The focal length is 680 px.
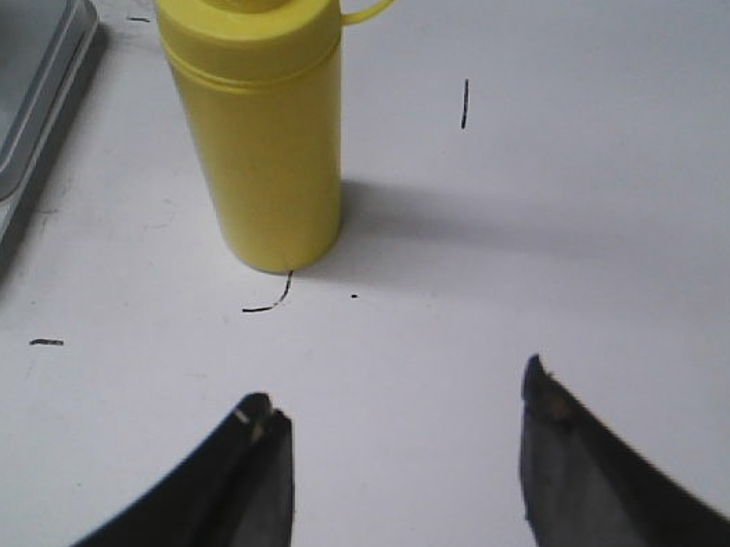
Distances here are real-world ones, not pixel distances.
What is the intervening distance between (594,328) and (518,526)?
10.6cm

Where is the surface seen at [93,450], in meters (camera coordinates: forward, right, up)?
(0.312, -0.120, -0.078)

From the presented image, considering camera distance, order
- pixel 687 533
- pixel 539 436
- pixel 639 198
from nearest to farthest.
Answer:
pixel 687 533, pixel 539 436, pixel 639 198

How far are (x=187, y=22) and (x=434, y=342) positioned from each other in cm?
19.3

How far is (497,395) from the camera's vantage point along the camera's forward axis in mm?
330

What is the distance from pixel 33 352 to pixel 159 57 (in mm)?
190

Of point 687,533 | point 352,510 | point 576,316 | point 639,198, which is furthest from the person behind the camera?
point 639,198

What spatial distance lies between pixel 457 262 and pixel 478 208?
0.121ft

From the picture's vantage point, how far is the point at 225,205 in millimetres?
308

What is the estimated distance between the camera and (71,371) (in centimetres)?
32.7

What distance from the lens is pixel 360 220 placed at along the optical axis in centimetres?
37.1

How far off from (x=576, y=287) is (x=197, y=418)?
0.660 feet

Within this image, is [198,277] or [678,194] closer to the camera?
[198,277]

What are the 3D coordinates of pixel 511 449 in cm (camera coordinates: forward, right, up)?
(31.9, 6.8, -8.2)

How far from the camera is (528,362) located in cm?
33.7

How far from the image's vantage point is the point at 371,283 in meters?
0.354

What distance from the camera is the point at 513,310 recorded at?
350mm

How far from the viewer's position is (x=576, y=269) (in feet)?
1.187

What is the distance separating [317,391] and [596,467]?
0.826ft

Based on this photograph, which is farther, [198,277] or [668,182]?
[668,182]

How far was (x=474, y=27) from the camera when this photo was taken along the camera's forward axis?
17.26 inches

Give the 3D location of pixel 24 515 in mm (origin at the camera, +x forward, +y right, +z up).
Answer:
(299, -144, -102)

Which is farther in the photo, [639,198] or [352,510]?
[639,198]
